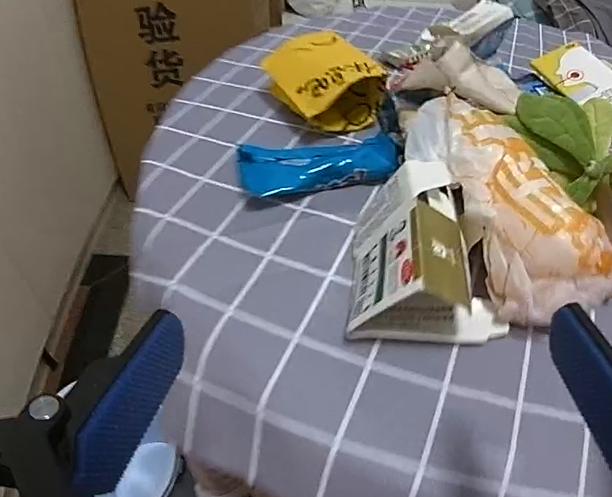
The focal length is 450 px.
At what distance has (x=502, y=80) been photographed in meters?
0.27

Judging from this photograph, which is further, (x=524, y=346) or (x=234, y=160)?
(x=234, y=160)

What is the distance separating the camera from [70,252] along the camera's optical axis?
40.69 inches

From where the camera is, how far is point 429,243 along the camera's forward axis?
0.17m

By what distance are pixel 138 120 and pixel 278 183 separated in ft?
3.32

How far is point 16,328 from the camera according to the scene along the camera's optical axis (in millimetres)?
793

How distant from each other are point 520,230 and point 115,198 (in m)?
1.33

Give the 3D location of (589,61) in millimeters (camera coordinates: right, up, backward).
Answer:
(233, 150, -291)

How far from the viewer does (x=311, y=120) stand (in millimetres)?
292

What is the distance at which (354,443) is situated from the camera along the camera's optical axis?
16.1 cm

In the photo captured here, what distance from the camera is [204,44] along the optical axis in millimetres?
955

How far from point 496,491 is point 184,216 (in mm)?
208

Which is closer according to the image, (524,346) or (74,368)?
(524,346)

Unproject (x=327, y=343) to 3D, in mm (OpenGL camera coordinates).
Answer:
(9, -42, -193)

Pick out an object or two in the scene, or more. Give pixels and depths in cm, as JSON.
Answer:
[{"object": "table", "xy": [289, 281], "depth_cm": 21.7}]

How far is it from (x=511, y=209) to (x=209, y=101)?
9.91 inches

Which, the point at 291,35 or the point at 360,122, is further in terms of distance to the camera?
the point at 291,35

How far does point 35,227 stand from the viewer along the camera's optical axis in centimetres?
87.5
